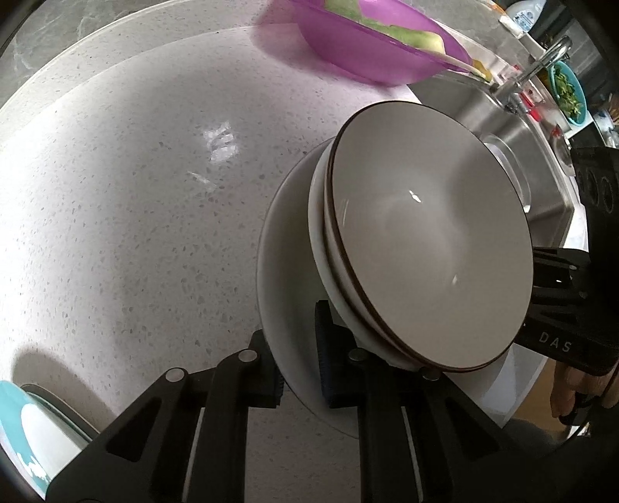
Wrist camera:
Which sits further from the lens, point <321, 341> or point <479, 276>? Point <479, 276>, it's more distant.
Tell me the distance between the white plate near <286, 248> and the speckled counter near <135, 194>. 9.7 cm or so.
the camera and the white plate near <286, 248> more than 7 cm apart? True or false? true
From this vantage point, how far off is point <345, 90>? The depth is 15.9 cm.
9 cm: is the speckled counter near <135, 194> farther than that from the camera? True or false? true
